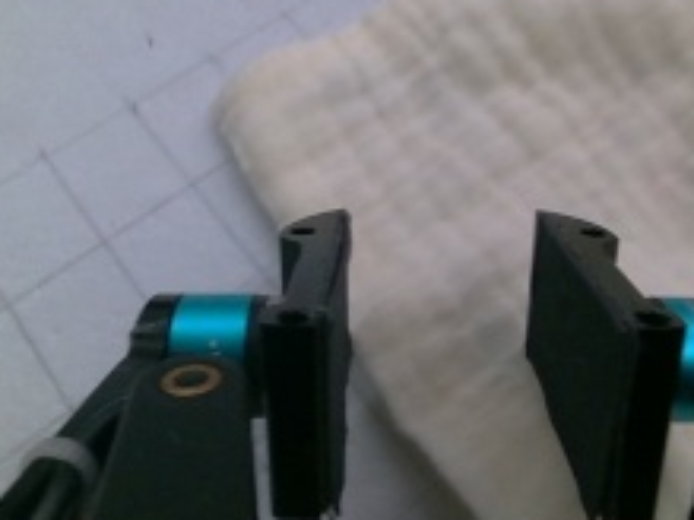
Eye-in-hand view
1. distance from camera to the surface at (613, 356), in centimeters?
7.1
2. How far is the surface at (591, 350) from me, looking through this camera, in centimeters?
7.8
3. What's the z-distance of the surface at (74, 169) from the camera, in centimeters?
13.8
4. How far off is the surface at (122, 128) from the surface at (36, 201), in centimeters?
2.2
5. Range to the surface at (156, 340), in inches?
3.3
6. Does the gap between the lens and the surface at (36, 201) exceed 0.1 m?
Yes.
